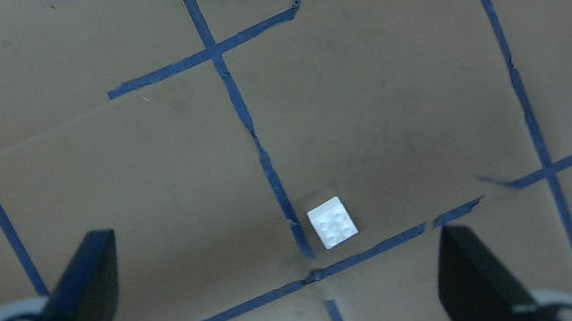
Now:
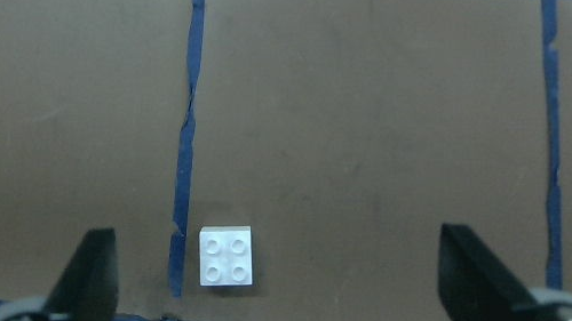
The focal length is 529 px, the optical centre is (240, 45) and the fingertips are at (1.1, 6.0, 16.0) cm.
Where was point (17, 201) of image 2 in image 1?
[179, 263]
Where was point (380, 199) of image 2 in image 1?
[409, 135]
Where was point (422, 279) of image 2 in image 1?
[455, 167]
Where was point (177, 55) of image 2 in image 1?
[231, 116]
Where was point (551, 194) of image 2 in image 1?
[513, 75]
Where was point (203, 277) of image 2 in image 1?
[326, 244]
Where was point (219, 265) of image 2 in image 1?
[333, 233]
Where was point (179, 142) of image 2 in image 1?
[263, 171]
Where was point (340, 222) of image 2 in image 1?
[390, 162]
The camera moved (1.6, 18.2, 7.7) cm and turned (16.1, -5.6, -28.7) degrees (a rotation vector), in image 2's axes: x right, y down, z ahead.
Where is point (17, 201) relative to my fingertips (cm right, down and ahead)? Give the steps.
Same point in image 1: (179, 263)
Lens distortion: small
Corrected for the turn = (179, 263) rotated by (-16.1, 5.6, 28.7) degrees = (73, 397)
Parallax in y = 397 - 201 = 196 px
Pixels from centre = 397 - 45 = 352 px
Depth = (focal length · move down - pixels from centre · move ahead) / parallax = (529 · 18.2 - 352 · 7.7) / 196 = (9627.8 - 2710.4) / 196 = 6917.4 / 196 = 35.3 cm
Right of the camera = (x - centre x) · depth / focal length = (17 - 240) · 35.3 / 529 = -14.9 cm
Down from the camera = (y - centre y) · depth / focal length = (201 - 45) · 35.3 / 529 = 10.4 cm
From the fingertips = (right, down, depth) - fingertips = (-14.9, 10.4, 35.3) - (1.1, 6.0, 16.0) = (-16.0, 4.4, 19.3) cm
Between the fingers? no
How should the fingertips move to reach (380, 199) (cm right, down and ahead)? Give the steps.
Same point in image 1: (409, 135)
Lens distortion: small
Corrected for the turn = (409, 135) rotated by (-16.1, 5.6, 28.7) degrees = (375, 399)
Parallax in y = 399 - 199 = 200 px
Pixels from centre = 399 - 45 = 354 px
Depth = (focal length · move down - pixels from centre · move ahead) / parallax = (529 · 18.2 - 354 · 7.7) / 200 = (9627.8 - 2725.8) / 200 = 6902 / 200 = 34.5 cm
Right of the camera = (x - centre x) · depth / focal length = (380 - 240) · 34.5 / 529 = 9.1 cm
Down from the camera = (y - centre y) · depth / focal length = (199 - 45) · 34.5 / 529 = 10.0 cm
From the fingertips = (right, down, depth) - fingertips = (9.1, 10.0, 34.5) - (1.1, 6.0, 16.0) = (8.0, 4.0, 18.5) cm
Between the fingers? no
